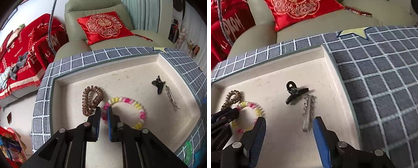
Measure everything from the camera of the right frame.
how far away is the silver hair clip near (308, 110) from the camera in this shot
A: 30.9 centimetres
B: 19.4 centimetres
B: 19.4 centimetres
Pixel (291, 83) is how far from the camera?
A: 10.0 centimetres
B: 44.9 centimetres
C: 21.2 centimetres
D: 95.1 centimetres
C: 21.2 centimetres
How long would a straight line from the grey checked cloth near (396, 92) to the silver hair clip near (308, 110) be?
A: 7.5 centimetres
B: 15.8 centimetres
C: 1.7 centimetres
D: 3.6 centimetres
B: 15.8 centimetres
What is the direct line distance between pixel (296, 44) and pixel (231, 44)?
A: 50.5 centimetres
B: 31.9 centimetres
A: 50.5 centimetres
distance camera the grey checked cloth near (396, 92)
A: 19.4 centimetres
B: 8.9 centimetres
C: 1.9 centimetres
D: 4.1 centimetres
A: 19.4 centimetres
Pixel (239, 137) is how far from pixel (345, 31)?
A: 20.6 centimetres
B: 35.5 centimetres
B: 35.5 centimetres
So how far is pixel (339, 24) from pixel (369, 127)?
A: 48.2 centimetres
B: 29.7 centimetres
A: 48.2 centimetres
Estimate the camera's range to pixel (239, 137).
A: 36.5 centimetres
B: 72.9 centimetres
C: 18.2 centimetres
C: 18.2 centimetres
